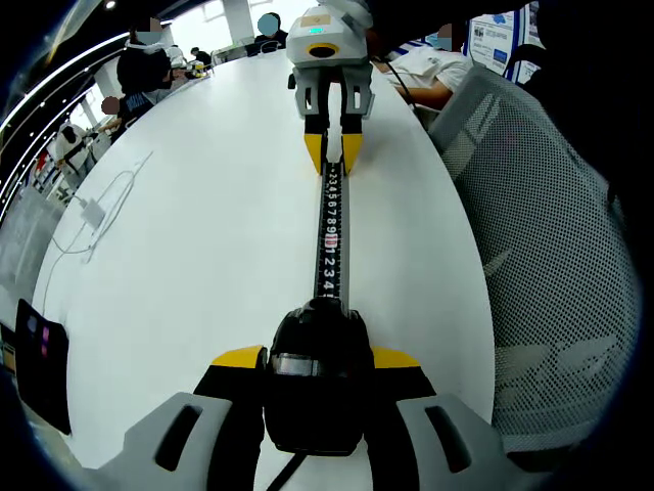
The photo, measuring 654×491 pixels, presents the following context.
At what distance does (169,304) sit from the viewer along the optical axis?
178 millimetres

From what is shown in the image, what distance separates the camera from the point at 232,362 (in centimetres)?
8.2

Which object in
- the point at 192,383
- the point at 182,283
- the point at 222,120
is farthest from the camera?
the point at 222,120

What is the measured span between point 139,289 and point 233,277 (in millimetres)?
138

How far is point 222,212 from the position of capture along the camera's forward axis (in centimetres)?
23.3

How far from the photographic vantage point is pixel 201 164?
29.5 cm

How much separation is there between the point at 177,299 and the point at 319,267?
0.149m

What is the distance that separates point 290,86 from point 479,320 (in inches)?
13.28

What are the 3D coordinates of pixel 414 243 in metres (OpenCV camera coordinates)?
(0.088, -0.004, 0.193)

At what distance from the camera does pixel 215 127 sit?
1.206ft

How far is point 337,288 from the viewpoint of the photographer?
0.573ft

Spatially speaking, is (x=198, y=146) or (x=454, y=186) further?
(x=198, y=146)

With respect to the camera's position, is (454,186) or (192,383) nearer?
(192,383)

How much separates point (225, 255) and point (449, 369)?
0.757 ft

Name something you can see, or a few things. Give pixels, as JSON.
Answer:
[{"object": "compact black tape measure case", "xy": [312, 393]}]

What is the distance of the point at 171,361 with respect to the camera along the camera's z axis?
0.147 m

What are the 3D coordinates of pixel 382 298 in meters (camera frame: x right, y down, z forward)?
(0.050, 0.041, 0.170)

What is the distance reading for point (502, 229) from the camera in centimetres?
17.7
